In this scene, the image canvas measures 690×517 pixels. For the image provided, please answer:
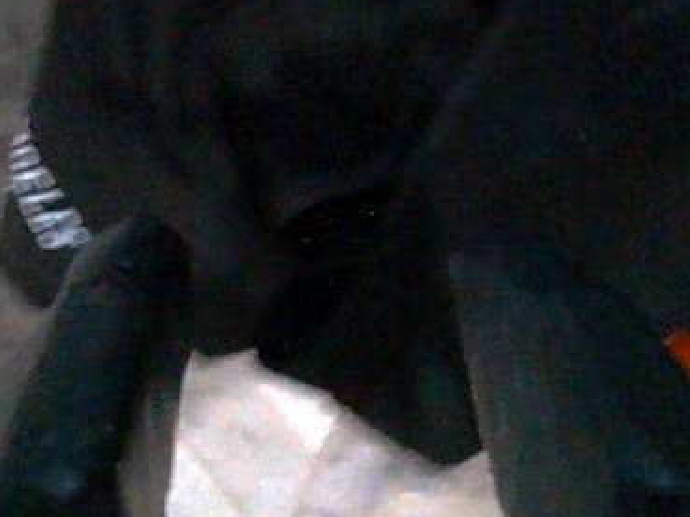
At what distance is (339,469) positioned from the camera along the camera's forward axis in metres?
0.94

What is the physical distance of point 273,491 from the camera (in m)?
0.90

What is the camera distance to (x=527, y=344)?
0.08 m

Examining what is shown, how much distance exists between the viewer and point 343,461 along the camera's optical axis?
0.94 metres

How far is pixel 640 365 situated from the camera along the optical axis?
70 mm

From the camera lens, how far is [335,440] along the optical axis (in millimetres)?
956

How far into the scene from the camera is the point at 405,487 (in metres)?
0.95

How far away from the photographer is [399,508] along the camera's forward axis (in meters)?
0.93

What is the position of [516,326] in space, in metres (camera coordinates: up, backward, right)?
(-0.007, -0.081, 0.018)

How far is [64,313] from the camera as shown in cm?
6.9
